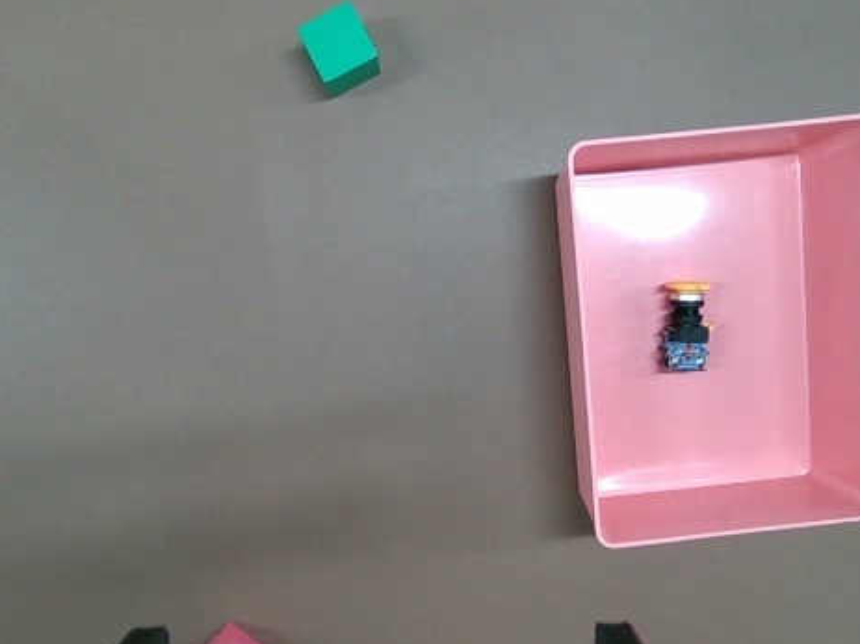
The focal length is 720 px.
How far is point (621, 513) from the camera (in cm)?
63.6
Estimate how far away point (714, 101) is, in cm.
62.9
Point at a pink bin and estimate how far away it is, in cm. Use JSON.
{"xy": [764, 440], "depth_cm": 67.1}
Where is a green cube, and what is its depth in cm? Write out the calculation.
Location: (338, 45)
Edge pixels: (323, 13), (359, 84)
Span in pixels = √((359 − 323)² + (84 − 13)²) = 80 px
Physical span ≈ 6.2 cm
Distance from the camera = focal length × physical span / span in pixels = 720 × 6.2 / 80 = 55.8 cm
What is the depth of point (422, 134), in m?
0.630
